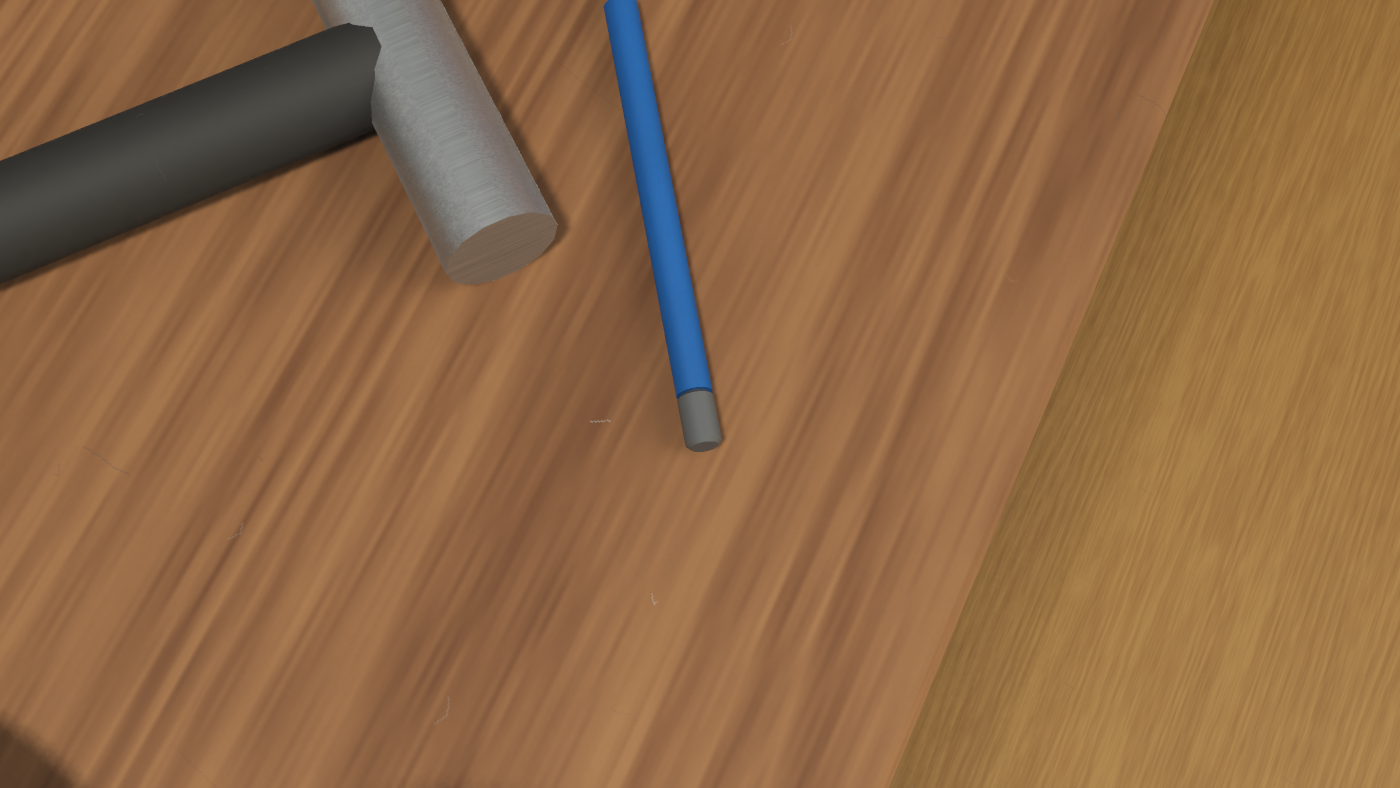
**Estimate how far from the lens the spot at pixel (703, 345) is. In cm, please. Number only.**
42.3

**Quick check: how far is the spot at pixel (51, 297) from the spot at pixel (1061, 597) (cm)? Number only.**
101.0

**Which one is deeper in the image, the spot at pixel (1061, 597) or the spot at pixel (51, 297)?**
spot at pixel (1061, 597)

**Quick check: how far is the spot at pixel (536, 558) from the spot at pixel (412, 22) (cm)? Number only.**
12.4

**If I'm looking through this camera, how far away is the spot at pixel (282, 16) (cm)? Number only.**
46.1

